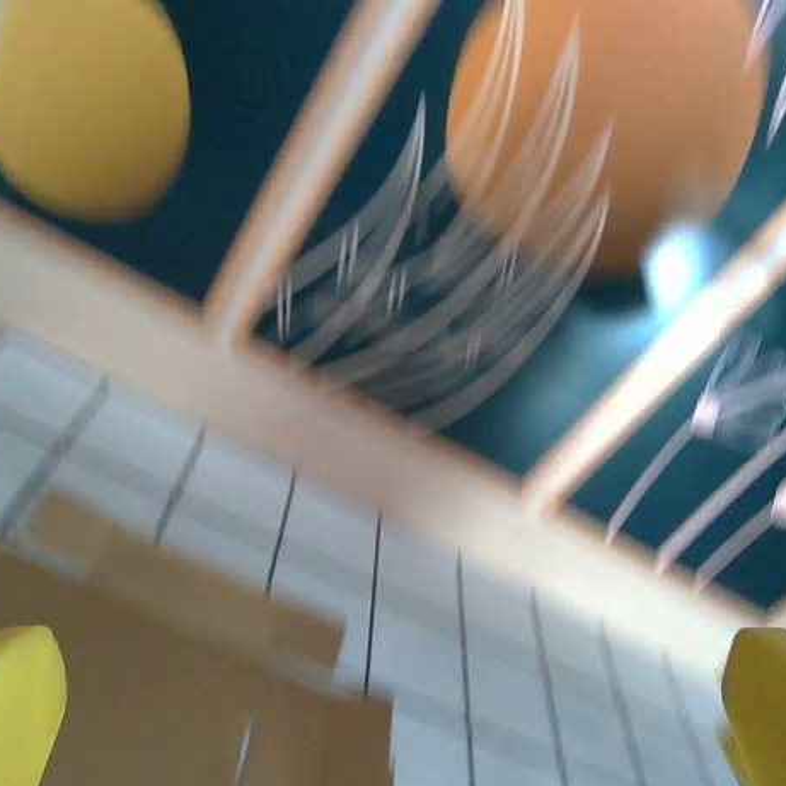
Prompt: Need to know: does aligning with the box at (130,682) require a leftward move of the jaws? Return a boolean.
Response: true

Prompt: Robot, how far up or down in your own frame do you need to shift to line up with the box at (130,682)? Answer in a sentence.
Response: Looking through the wrist camera, the vertical separation between the gripper's forward line and the box at (130,682) is 0.280 m down.

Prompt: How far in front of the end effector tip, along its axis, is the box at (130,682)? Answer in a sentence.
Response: The approach depth from the fingertips to the box at (130,682) is about 0.244 m.

